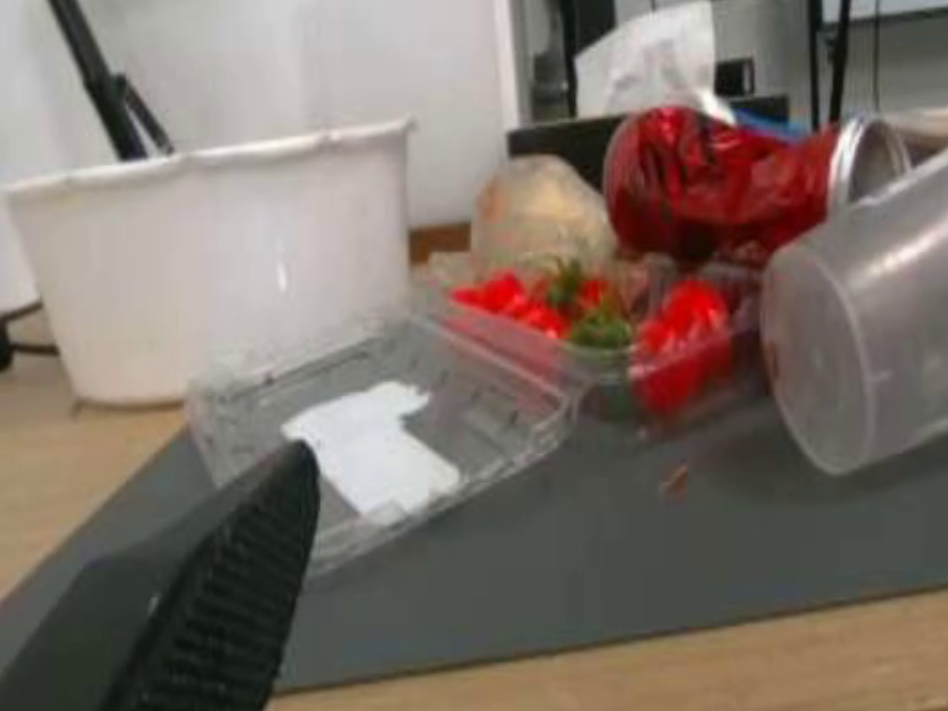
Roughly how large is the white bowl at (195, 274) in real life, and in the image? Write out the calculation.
Real span ~ 18.1 cm
Edge pixels: (42, 298), (406, 242)
Apparent span = sqrt((406 - 42)**2 + (298 - 242)**2) = 368 px
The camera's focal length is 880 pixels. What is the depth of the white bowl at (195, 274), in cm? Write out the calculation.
Distance = focal length * real span / apparent span = 880 * 18.1 / 368 = 43.3 cm
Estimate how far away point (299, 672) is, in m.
0.21
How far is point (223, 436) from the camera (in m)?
0.36
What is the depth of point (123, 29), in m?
0.75
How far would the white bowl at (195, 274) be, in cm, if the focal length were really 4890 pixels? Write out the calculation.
Distance = focal length * real span / apparent span = 4890 * 18.1 / 368 = 240.5 cm
